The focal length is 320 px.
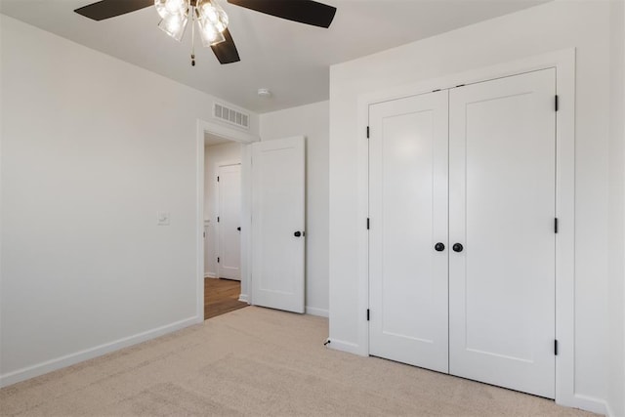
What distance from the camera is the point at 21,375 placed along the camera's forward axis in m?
2.26

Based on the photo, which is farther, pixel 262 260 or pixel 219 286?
pixel 219 286

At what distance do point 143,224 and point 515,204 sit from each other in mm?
3057

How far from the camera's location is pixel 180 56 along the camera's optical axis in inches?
109

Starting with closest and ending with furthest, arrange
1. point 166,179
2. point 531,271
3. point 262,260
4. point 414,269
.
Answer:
point 531,271 → point 414,269 → point 166,179 → point 262,260

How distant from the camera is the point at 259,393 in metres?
2.14

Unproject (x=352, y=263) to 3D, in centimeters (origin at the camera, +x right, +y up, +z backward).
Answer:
(34, -47, -281)

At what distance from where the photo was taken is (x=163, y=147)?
3207mm

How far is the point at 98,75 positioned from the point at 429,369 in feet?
11.7

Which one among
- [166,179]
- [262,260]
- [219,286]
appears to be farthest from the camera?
[219,286]

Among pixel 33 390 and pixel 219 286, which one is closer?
pixel 33 390

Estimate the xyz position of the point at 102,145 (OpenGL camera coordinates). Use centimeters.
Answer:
(-177, 53, -274)

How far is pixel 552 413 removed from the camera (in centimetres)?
192

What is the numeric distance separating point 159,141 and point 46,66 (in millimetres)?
985

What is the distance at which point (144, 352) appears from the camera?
9.09 ft

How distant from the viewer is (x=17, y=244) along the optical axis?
88.7 inches

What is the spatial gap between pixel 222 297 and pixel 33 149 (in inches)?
116

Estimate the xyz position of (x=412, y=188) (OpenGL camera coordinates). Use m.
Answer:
(0.78, 0.15, -2.54)

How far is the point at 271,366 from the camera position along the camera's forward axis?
8.23 ft

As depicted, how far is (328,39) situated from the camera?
2488mm

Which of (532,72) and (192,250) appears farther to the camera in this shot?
(192,250)

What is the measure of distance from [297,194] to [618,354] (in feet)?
9.81

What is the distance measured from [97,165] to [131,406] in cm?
186
